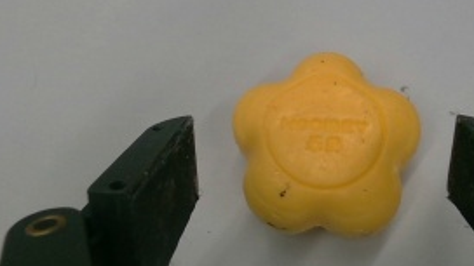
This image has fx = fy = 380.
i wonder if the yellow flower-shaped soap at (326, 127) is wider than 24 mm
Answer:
yep
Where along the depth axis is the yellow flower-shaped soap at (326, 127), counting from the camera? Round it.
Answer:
about 12 cm
